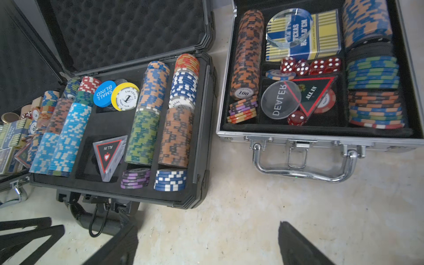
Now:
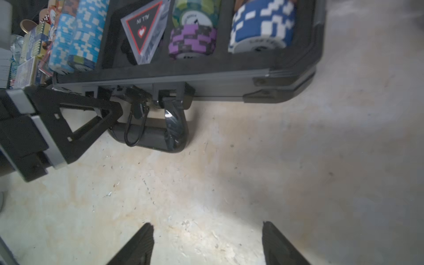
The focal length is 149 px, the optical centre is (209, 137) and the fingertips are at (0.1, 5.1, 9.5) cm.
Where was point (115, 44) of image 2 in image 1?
[87, 157]
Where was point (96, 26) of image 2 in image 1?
[73, 146]
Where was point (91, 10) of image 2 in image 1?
[71, 136]
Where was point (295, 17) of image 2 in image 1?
[186, 175]
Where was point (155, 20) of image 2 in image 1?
[116, 151]
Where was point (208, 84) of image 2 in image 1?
[147, 201]
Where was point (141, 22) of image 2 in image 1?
[107, 149]
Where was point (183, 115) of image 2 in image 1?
[131, 217]
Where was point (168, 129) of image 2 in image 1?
[122, 226]
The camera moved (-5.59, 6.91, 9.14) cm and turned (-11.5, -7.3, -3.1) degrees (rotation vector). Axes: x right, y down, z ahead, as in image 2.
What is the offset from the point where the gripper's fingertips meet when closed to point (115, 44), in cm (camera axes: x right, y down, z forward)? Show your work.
Same point in image 1: (87, 157)
Lens distortion: small, but non-square pixels can throw off triangulation
Depth by eye ≈ 17.3 cm
Right of the camera ≈ -11.0 cm
Down from the camera ≈ -10.2 cm
Offset = (right, down, depth) − fingertips = (-11.0, -10.2, 17.3) − (0.1, 5.1, 9.5) = (-11.1, -15.3, 7.8) cm
Would the fingertips close on that exact spot? no
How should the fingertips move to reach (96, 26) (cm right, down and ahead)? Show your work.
Same point in image 1: (73, 146)
Lens distortion: small, but non-square pixels can throw off triangulation
Depth by eye ≈ 17.0 cm
Right of the camera ≈ -13.0 cm
Down from the camera ≈ -11.8 cm
Offset = (right, down, depth) − fingertips = (-13.0, -11.8, 17.0) − (0.1, 5.1, 9.5) = (-13.1, -16.9, 7.5) cm
Would the fingertips close on that exact spot? no
